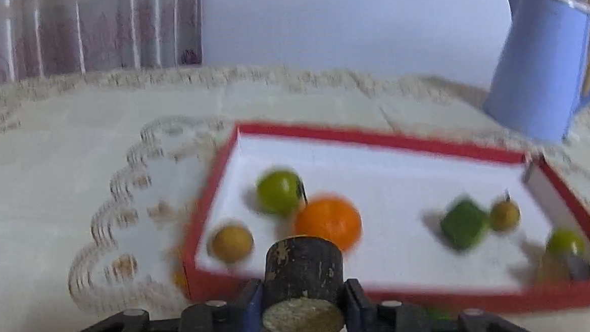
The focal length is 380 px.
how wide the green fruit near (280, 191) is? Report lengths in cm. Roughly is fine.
3 centimeters
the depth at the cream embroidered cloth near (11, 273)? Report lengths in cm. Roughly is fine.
20 centimeters
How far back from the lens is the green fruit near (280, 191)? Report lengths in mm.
264 millimeters
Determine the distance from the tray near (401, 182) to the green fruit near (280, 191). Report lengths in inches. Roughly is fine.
5 inches
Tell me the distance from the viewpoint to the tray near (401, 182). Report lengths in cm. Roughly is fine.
34 centimeters
